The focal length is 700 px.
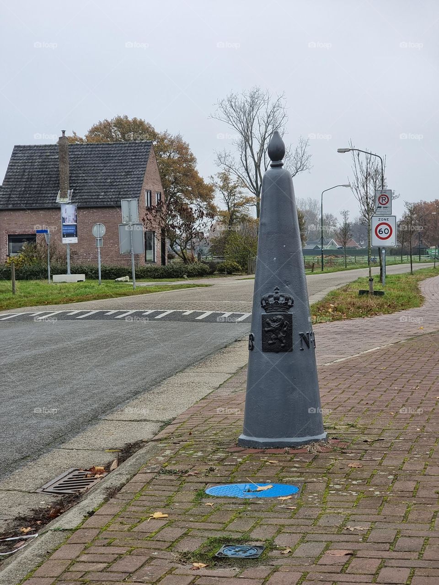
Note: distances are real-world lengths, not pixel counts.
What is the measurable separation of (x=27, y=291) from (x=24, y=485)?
21.9 m

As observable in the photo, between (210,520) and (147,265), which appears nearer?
(210,520)

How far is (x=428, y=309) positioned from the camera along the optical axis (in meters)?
18.5

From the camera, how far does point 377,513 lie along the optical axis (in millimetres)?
3748

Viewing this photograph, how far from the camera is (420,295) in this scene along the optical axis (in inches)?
945

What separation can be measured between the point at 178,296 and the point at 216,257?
92.5 feet

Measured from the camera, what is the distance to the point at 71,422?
6902 mm

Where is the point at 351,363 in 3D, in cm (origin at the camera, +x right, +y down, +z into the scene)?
(179, 96, 945)

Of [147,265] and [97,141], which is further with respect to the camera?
[97,141]

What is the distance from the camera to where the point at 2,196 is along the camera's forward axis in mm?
46375

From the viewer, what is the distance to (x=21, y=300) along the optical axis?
75.8 feet

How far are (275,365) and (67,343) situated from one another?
8.22 m

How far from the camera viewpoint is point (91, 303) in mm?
22188

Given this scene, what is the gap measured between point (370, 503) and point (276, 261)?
1908 millimetres

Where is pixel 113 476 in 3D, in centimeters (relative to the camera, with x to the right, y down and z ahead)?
(-73, 127, 479)

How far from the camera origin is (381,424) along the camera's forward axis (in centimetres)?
574

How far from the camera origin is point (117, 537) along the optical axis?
360 cm

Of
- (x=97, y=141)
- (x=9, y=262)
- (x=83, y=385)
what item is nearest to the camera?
(x=83, y=385)

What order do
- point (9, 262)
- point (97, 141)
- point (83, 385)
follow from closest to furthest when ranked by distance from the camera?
point (83, 385), point (9, 262), point (97, 141)

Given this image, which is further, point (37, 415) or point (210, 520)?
point (37, 415)

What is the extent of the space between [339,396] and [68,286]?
22.2 meters

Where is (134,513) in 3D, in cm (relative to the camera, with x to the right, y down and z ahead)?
(-48, 125, 396)

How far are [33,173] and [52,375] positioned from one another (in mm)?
40657
